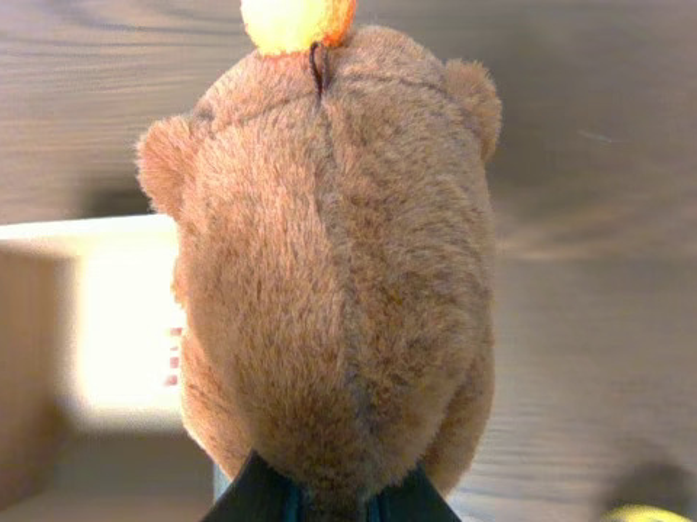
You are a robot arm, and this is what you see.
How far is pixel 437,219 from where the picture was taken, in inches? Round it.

3

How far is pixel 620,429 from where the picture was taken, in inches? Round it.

13

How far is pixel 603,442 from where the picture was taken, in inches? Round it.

13

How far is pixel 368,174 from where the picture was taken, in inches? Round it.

3

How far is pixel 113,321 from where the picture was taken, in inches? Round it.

14

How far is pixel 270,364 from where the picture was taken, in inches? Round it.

3

